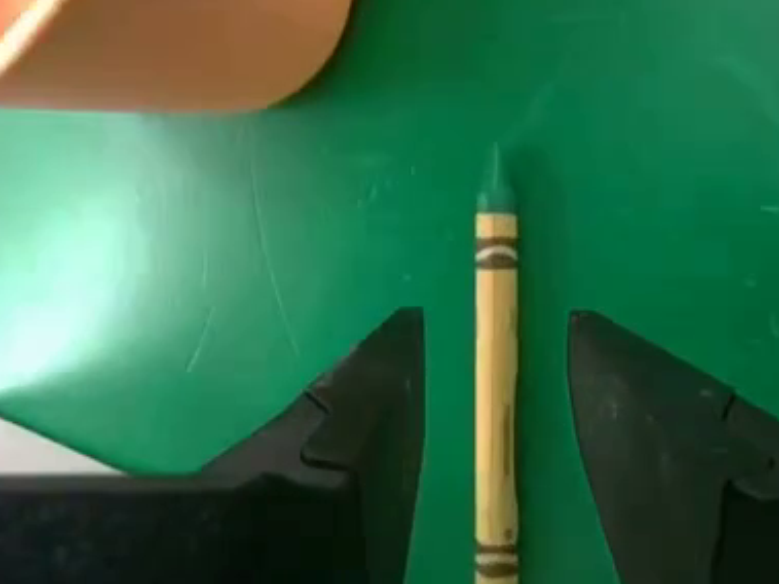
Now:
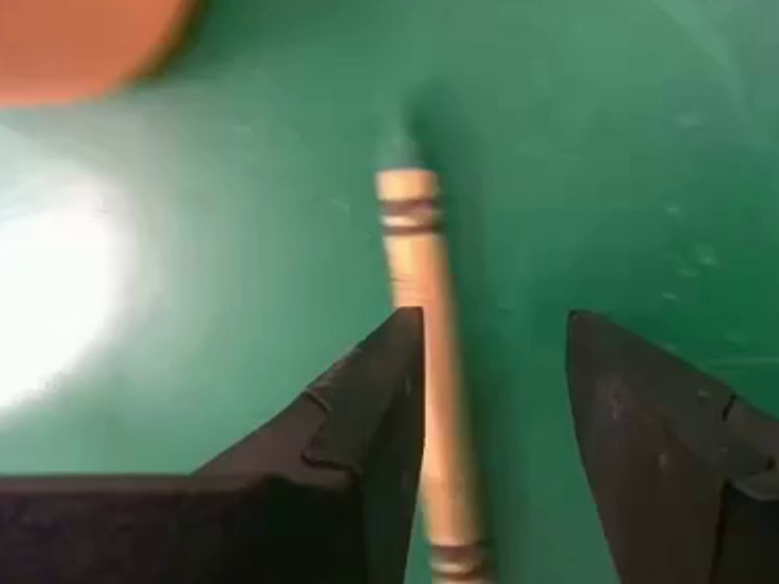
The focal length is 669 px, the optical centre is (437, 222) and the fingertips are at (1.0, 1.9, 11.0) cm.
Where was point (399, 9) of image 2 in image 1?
[514, 72]
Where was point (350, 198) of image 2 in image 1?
[450, 228]
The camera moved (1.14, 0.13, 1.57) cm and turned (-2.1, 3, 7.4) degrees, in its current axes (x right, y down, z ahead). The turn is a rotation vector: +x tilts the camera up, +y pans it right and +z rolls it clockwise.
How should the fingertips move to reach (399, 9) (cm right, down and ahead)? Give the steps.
Match in image 1: (514, 72)
Lens distortion: small
Corrected for the turn = (514, 72) rotated by (2.1, -3, -7.4) degrees = (458, 40)
Disparity in x = 458 - 399 = 59 px
Pixels from centre = 458 - 437 = 21 px
Depth = (focal length · move right - pixels from centre · move ahead) / disparity = (669 · 1.14 - 21 · 1.57) / 59 = (762.66 - 32.97) / 59 = 729.69 / 59 = 12.4 cm
Right of the camera = (x - centre x) · depth / focal length = (399 - 437) · 12.4 / 669 = -0.7 cm
Down from the camera = (y - centre y) · depth / focal length = (9 - 222) · 12.4 / 669 = -3.9 cm
Offset = (right, down, depth) - fingertips = (-0.7, -3.9, 12.4) - (1.0, 1.9, 11.0) = (-1.7, -5.8, 1.4) cm
Between the fingers? no
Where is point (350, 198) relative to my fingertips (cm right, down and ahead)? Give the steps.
Match in image 1: (450, 228)
Lens distortion: small
Corrected for the turn = (450, 228) rotated by (2.1, -3, -7.4) degrees = (414, 204)
Disparity in x = 414 - 350 = 64 px
Pixels from centre = 414 - 437 = -23 px
Depth = (focal length · move right - pixels from centre · move ahead) / disparity = (669 · 1.14 - (-23) · 1.57) / 64 = (762.66 - (-36.11)) / 64 = 798.77 / 64 = 12.5 cm
Right of the camera = (x - centre x) · depth / focal length = (350 - 437) · 12.5 / 669 = -1.6 cm
Down from the camera = (y - centre y) · depth / focal length = (198 - 222) · 12.5 / 669 = -0.4 cm
Offset = (right, down, depth) - fingertips = (-1.6, -0.4, 12.5) - (1.0, 1.9, 11.0) = (-2.6, -2.3, 1.5) cm
Between the fingers? no
